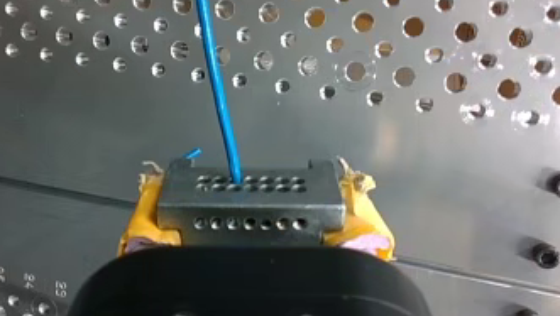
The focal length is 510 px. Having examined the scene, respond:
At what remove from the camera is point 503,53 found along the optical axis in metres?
0.207

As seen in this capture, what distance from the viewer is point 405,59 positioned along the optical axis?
0.215 m

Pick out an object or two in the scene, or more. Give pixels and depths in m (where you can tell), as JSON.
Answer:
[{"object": "blue cable", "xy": [214, 63]}, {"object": "grey connector", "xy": [247, 200], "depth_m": 0.119}]

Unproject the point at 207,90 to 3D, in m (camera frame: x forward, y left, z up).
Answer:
(0.235, 0.034, 0.031)

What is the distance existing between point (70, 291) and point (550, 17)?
0.859ft

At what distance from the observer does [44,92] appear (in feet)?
0.833

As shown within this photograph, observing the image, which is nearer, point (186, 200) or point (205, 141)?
point (186, 200)

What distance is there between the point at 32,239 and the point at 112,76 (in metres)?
0.103

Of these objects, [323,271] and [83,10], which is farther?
[83,10]

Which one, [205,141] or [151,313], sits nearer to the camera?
[151,313]

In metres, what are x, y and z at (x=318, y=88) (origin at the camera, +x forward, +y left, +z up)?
(0.224, -0.017, 0.030)

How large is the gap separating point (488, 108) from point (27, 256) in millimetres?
243

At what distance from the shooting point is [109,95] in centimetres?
24.6

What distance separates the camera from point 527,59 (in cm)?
20.6

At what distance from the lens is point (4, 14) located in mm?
251

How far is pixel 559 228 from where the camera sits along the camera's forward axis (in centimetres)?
21.3

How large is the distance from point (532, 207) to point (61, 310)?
240 millimetres

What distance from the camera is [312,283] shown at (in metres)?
0.081
